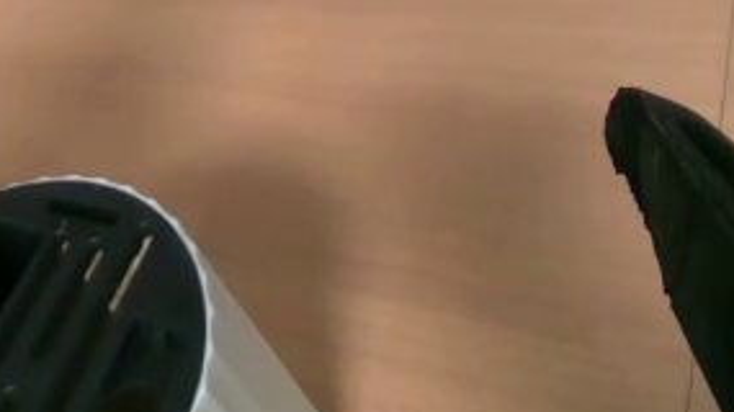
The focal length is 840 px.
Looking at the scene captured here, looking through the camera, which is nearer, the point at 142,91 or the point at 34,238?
the point at 34,238

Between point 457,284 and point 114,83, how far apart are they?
30.3 centimetres

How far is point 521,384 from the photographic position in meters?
0.435

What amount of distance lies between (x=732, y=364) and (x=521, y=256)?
0.372 metres

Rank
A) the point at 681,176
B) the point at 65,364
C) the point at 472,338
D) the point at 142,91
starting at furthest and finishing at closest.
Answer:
the point at 142,91, the point at 472,338, the point at 65,364, the point at 681,176

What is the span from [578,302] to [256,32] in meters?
0.304

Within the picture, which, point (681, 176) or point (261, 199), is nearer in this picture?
point (681, 176)

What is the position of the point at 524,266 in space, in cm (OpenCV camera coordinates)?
(7.9, 3.1, 47.1)

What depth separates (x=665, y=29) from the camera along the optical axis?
551 millimetres

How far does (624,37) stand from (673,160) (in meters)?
0.465

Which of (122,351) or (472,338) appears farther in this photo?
(472,338)

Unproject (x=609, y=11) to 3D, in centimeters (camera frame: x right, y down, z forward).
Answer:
(15.2, -12.7, 56.7)

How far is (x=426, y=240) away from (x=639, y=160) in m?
0.365

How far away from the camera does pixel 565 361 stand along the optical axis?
43.9 centimetres

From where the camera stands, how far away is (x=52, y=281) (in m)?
0.267

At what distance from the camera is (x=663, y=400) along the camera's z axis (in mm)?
422

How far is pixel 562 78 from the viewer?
1.771 ft

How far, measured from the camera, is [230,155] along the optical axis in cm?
54.9

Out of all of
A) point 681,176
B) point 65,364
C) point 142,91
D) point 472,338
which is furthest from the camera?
point 142,91

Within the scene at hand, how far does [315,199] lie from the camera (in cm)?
51.7

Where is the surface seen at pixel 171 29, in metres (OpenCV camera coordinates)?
(-0.154, -0.138, 0.636)

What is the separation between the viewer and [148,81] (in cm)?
60.5

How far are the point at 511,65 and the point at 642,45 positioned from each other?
7.8 centimetres
